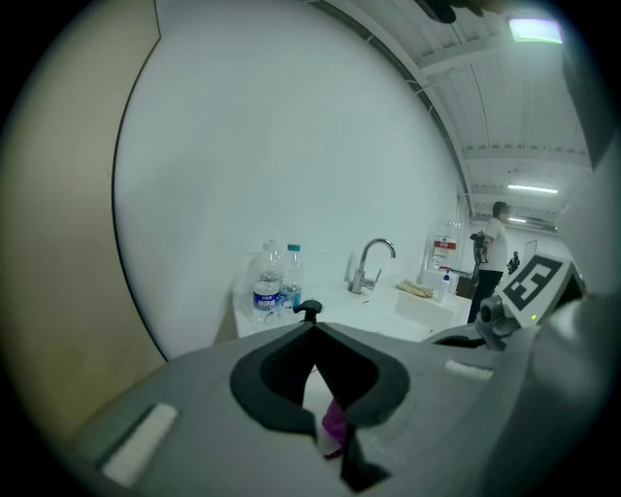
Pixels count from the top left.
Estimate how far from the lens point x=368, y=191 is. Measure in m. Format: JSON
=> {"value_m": 0.666}
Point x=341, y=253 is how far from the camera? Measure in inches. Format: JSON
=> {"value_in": 24.8}
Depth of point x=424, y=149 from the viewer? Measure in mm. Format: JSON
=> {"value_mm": 1041}
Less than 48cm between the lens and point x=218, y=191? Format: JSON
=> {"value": true}
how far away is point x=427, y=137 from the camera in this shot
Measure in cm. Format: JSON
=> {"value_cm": 109.8}
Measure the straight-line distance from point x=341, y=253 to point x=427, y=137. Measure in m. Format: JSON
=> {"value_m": 1.714}
